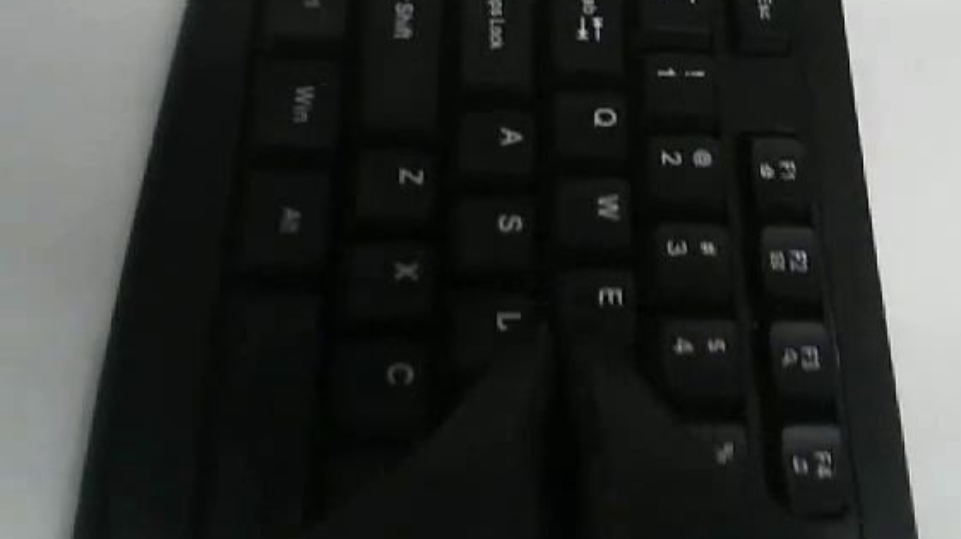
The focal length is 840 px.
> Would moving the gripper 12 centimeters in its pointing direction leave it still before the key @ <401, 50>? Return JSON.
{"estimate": false}
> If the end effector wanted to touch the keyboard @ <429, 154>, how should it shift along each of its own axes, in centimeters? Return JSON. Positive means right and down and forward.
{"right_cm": -2.4, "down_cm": -2.3, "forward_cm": 5.3}
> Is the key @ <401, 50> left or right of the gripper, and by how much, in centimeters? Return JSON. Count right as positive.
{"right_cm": -3.0}
